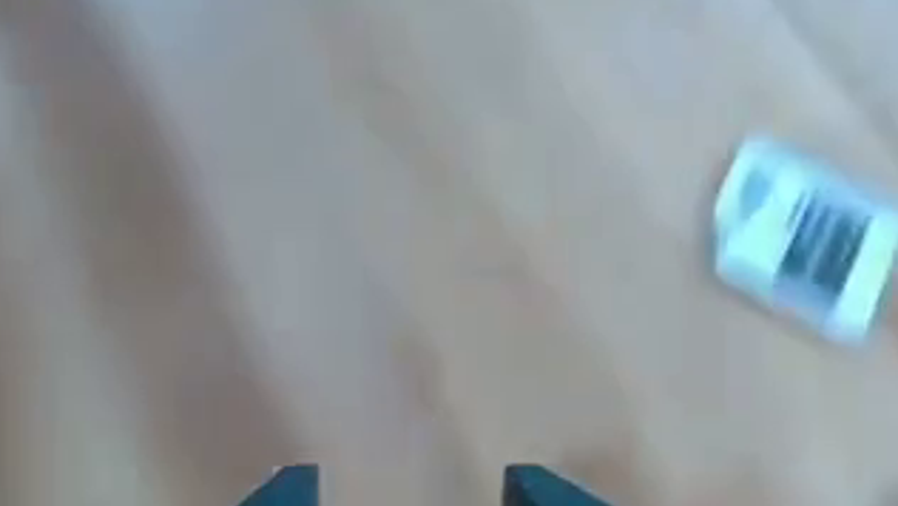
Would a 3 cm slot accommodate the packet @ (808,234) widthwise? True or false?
false
